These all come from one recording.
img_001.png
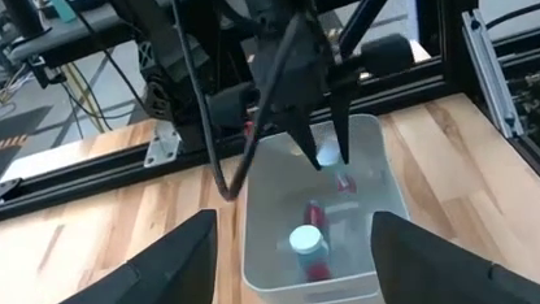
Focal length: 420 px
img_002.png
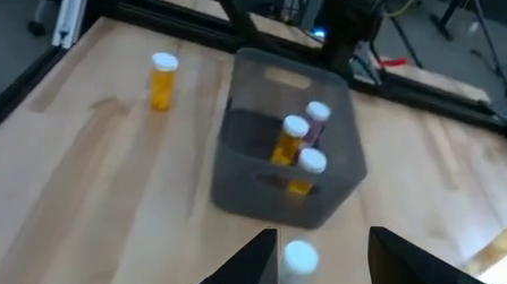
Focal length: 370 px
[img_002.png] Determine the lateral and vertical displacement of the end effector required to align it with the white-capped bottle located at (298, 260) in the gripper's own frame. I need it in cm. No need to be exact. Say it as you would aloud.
One centimetre left, nine centimetres down
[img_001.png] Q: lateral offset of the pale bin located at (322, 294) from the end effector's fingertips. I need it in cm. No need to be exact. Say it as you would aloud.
Four centimetres right
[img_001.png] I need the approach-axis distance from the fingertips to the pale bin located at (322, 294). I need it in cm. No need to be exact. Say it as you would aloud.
Fifteen centimetres
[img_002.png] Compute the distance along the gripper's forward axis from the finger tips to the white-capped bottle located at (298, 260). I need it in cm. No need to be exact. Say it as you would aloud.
Fourteen centimetres
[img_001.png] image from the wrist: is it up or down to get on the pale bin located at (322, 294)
Down
